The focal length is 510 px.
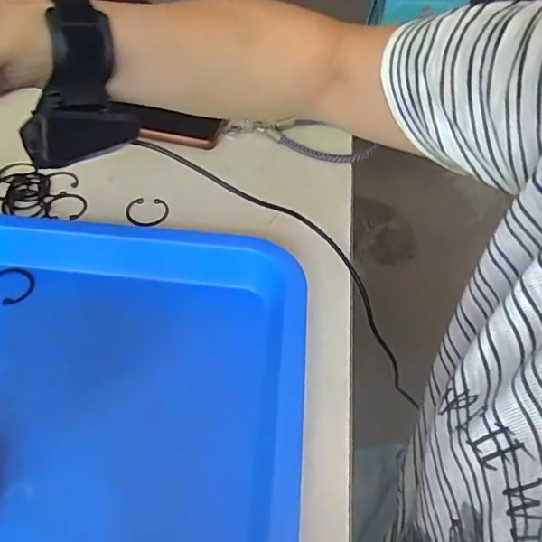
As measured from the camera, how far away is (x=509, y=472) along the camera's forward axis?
22.6 cm

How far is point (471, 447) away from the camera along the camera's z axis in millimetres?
248

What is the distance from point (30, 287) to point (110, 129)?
0.459 ft

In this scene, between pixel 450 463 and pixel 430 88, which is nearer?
pixel 450 463

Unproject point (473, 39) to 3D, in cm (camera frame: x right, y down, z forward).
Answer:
(10.4, -12.0, 28.7)

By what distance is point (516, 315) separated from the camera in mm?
252

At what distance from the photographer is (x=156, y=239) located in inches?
14.74

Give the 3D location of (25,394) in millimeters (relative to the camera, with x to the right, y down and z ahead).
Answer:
(-160, 80, 315)

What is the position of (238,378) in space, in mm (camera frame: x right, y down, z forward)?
(-23, 73, 341)

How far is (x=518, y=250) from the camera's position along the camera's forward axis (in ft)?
0.91

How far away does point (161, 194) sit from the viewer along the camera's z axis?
456 millimetres

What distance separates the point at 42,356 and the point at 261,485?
17.1cm

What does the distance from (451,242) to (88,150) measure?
1.43 metres

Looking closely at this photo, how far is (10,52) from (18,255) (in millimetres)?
166

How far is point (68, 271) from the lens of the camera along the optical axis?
15.11 inches

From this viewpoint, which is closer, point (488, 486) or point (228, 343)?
point (488, 486)

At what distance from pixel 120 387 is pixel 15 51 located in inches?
8.21

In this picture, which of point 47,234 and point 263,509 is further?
point 47,234

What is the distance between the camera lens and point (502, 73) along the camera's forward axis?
10.76 inches

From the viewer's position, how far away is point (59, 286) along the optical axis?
379 mm

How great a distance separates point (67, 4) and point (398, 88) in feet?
0.64

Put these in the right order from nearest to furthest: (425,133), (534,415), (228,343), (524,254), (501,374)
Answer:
(534,415) < (501,374) < (524,254) < (425,133) < (228,343)

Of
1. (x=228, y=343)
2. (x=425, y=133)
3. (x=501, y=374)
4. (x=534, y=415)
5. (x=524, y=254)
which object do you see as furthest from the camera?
(x=228, y=343)
